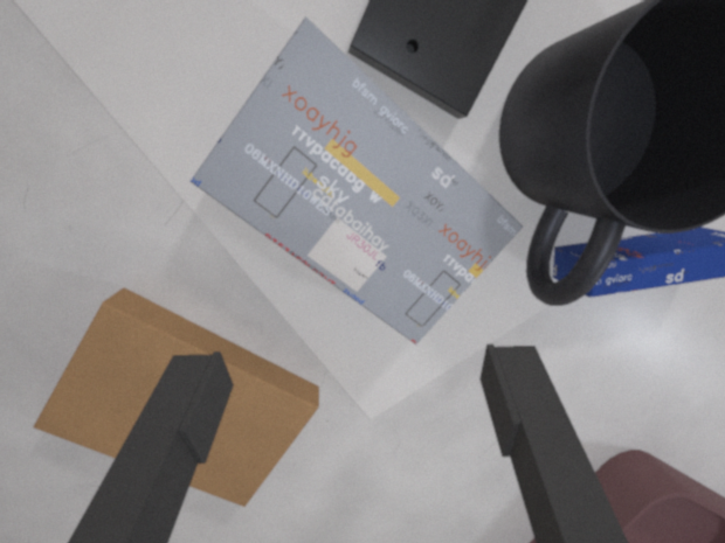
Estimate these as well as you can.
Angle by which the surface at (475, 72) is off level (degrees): 0 deg
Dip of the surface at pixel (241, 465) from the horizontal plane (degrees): 0 deg
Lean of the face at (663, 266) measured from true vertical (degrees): 90 deg
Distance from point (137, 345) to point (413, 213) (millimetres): 127 millimetres
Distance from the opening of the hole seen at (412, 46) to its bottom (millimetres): 7 millimetres
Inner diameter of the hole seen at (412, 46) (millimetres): 5 millimetres
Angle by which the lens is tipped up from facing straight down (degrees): 18 deg
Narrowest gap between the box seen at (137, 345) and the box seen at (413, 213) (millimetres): 57 millimetres
